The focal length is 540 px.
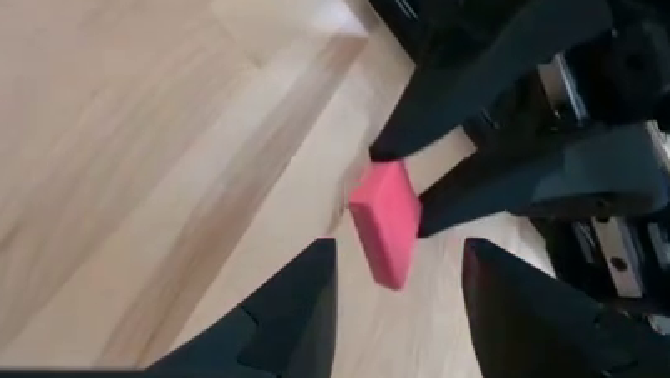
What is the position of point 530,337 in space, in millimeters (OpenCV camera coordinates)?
(27, 21, 76)

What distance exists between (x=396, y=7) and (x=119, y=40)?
26.9cm

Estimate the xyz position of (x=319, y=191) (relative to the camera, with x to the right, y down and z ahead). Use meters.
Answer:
(-0.009, 0.001, 0.316)

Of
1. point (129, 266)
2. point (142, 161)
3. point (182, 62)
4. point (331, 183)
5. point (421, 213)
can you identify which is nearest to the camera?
point (421, 213)

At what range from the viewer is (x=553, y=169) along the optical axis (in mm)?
152

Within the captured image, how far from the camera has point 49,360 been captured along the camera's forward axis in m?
0.181

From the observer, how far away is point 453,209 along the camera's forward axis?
13.9cm

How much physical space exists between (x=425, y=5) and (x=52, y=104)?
0.486ft

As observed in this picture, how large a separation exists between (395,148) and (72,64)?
0.161 m

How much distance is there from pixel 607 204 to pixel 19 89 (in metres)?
0.212

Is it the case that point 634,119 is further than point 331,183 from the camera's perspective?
No

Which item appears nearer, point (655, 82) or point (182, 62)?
point (655, 82)

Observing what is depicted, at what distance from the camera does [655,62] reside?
0.159m

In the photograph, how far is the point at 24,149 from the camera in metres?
0.199

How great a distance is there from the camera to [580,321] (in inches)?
2.78

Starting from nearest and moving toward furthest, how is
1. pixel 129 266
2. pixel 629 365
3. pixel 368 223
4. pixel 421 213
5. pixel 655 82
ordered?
pixel 629 365
pixel 368 223
pixel 421 213
pixel 655 82
pixel 129 266

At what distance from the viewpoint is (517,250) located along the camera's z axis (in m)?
0.494

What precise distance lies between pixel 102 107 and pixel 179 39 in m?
0.066

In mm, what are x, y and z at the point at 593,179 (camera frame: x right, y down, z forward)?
(75, -3, 155)

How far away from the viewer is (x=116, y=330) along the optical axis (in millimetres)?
201

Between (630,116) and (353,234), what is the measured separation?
0.599 feet

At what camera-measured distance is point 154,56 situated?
260 mm
